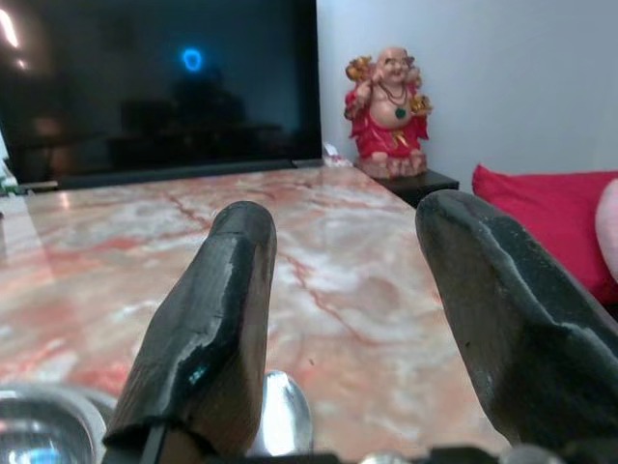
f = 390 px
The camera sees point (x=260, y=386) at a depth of 0.07 metres.
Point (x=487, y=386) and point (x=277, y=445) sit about 0.14 metres from each other.
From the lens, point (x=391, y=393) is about 0.23 metres away.
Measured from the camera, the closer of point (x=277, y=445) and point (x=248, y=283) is point (x=248, y=283).
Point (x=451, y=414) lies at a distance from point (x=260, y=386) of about 0.18 metres.
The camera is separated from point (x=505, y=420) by 0.07 metres.
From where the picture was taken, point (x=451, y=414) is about 0.22 metres away.
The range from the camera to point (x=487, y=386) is 0.07 metres.
